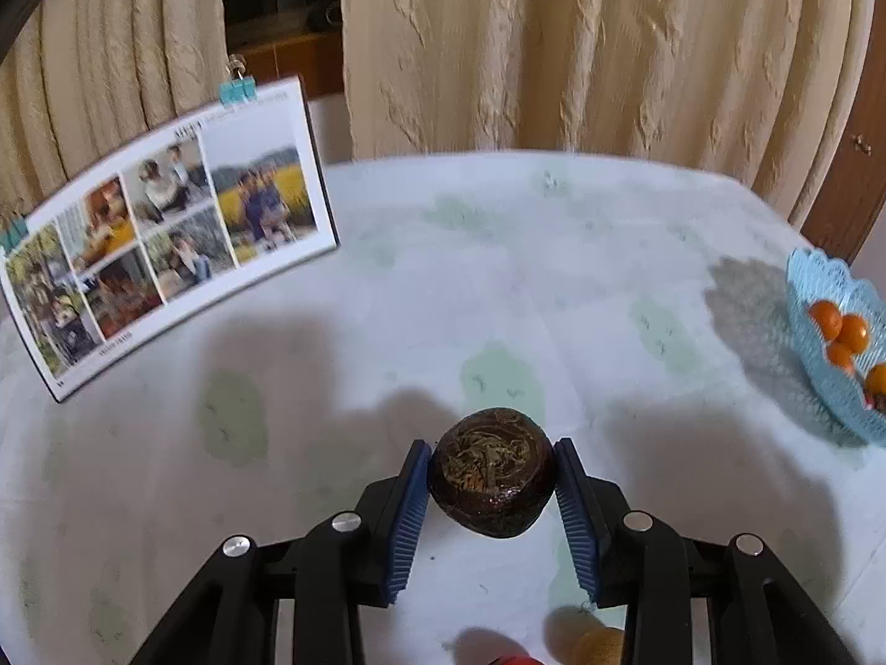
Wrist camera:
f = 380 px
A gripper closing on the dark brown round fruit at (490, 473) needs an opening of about 3.8 cm.
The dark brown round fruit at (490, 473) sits 10.5 cm from the camera.
